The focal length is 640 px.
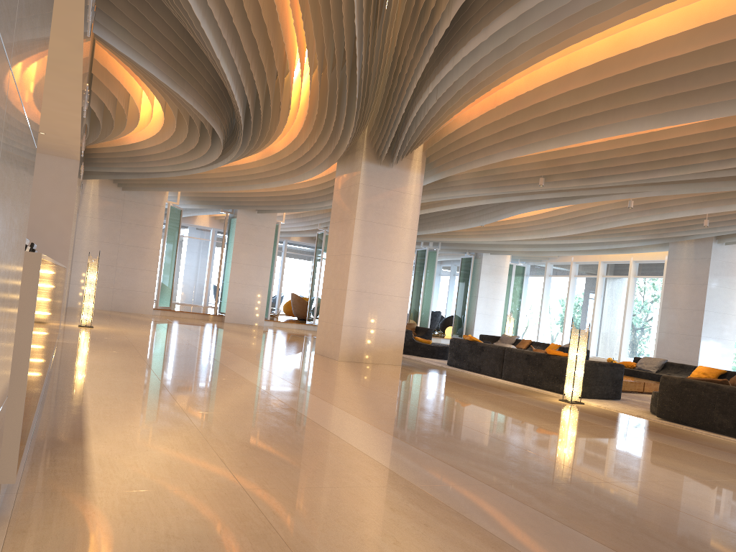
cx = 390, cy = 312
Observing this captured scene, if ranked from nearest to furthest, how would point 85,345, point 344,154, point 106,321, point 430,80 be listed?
point 430,80
point 85,345
point 344,154
point 106,321

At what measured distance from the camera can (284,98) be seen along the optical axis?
11604 mm

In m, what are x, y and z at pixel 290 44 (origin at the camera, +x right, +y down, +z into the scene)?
(-1.25, -3.38, 8.01)

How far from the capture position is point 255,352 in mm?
10857

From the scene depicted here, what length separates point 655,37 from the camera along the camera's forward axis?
6.25 metres

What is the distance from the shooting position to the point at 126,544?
239 cm

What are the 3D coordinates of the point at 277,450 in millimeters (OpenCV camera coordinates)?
(-730, 894, 4143)

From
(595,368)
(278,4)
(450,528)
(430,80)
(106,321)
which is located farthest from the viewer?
(106,321)

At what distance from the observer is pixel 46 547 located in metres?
2.29

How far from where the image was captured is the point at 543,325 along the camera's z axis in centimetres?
2431

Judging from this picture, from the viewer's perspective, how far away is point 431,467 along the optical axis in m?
4.18

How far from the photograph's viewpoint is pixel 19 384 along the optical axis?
2459mm

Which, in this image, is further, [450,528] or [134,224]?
[134,224]

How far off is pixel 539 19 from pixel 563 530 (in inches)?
166

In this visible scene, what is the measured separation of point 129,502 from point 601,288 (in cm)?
2085

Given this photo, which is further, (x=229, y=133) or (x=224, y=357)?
(x=229, y=133)

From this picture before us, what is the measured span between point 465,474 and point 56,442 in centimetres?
247

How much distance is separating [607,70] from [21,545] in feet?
23.0

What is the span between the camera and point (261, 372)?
8.16 metres

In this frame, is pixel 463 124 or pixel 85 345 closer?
pixel 85 345

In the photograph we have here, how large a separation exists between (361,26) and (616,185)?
20.4 feet

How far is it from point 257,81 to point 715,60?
5.36m

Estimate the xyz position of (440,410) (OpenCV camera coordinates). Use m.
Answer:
(0.53, 1.03, 6.78)
